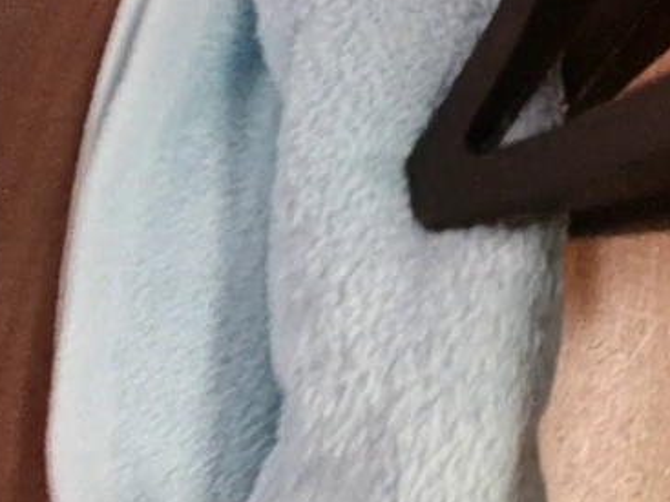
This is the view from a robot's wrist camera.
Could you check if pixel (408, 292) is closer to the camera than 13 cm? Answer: yes
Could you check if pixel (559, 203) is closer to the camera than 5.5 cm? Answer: no
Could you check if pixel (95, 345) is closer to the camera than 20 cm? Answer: yes
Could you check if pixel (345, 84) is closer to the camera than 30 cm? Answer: yes
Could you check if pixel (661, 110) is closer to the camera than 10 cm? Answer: yes
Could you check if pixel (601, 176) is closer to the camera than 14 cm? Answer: yes
